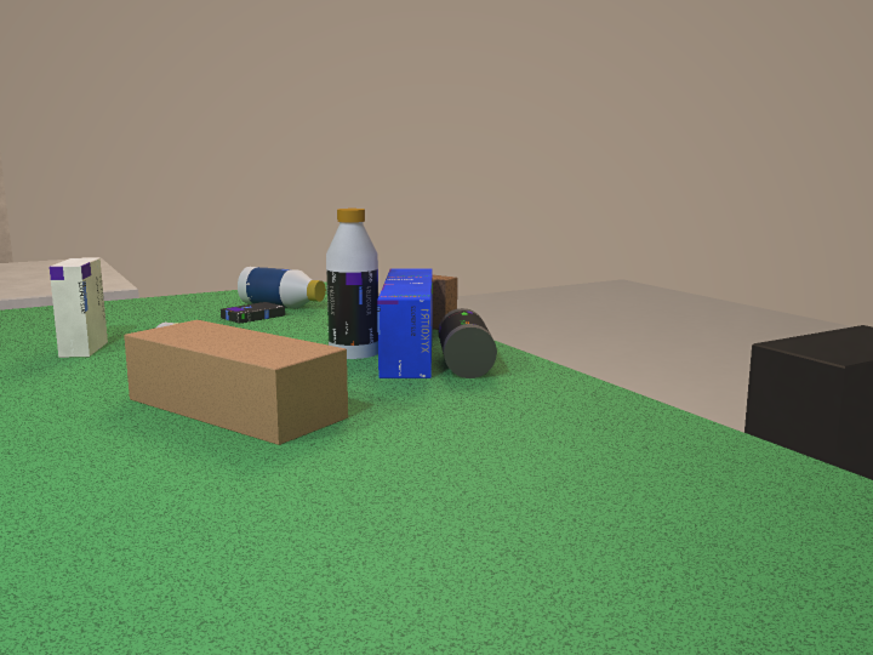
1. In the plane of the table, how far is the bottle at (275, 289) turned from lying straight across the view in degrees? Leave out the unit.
25
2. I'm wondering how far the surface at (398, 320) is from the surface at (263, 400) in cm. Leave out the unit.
20
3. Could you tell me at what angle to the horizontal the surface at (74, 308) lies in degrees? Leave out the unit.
90
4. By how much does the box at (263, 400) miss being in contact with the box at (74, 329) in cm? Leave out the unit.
17
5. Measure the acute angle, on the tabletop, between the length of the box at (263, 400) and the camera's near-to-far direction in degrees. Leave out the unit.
54
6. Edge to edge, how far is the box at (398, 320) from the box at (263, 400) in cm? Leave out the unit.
11
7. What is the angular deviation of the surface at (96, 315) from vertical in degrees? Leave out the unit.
0
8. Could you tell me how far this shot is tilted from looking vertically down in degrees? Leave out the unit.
77
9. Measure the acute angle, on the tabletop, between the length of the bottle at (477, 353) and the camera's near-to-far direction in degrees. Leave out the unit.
3
